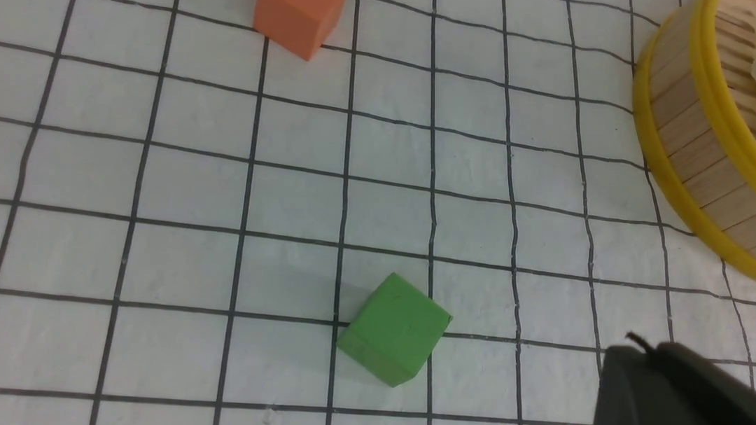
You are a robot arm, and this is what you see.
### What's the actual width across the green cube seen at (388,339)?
4 cm.

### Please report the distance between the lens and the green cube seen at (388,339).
27 cm.

